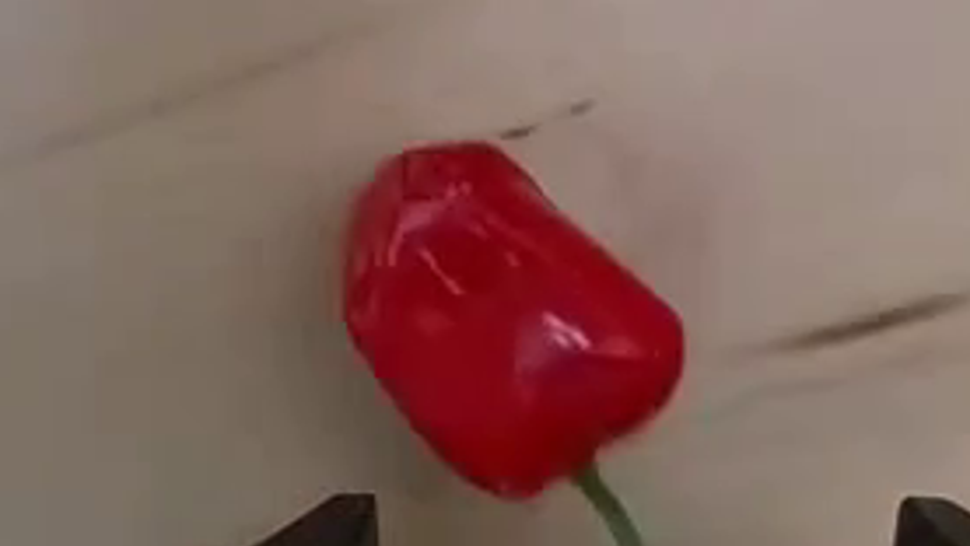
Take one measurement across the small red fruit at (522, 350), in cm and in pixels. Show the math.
Physical size ≈ 2.6 cm
Edge pixels: (432, 446), (610, 258)
Apparent size = sqrt((610 - 432)^2 + (446 - 258)^2) = 259 px
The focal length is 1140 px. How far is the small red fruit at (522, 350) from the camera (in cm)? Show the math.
Distance = focal length * physical size / apparent size = 1140 * 2.6 / 259 = 11.4 cm
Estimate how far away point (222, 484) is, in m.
0.133
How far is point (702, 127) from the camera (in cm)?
13.3
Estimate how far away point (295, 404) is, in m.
0.132
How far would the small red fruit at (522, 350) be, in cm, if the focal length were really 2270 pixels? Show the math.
Distance = focal length * physical size / apparent size = 2270 * 2.6 / 259 = 22.8 cm
